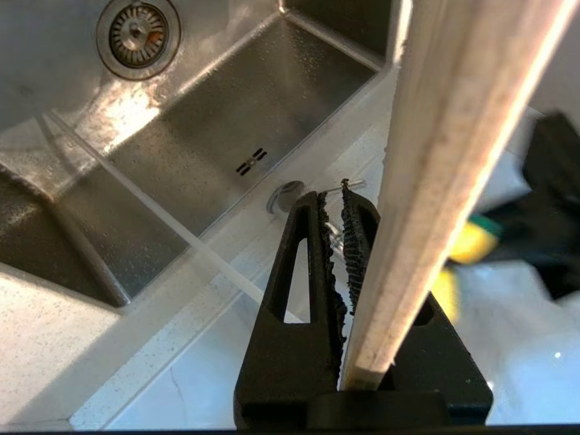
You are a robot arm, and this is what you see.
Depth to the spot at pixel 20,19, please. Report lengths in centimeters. Around 39.8 cm.
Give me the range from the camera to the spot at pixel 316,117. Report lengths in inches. Around 22.3 in.
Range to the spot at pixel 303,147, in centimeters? Around 54.4 cm.
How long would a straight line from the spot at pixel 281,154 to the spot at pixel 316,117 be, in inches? Around 3.1 in.
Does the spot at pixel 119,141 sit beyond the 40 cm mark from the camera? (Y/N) Y.
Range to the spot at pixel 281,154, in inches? Around 21.7 in.
